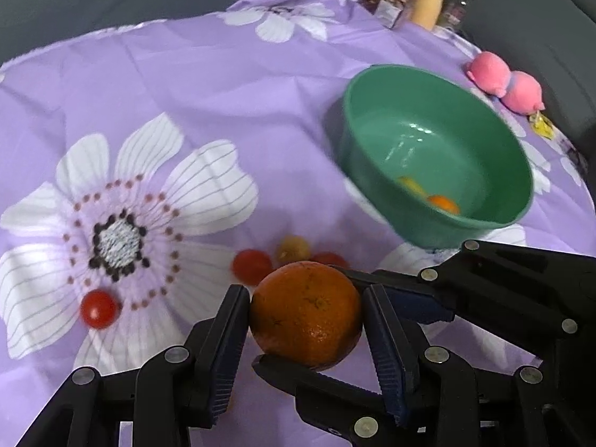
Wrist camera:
Comparing the orange at pixel (305, 308) and the red tomato at pixel (98, 308), the physically smaller object is the red tomato.
In image terms, the vertical direction the purple flowered cloth at pixel (122, 162) must move to reach the red tomato at pixel (98, 308) is down.
Vertical direction in the photo, the green bowl at pixel (415, 125) to the orange at pixel (305, 308): down.
Carrying the green bowl at pixel (415, 125) to the red tomato at pixel (98, 308) means a horizontal move to the left in the frame.
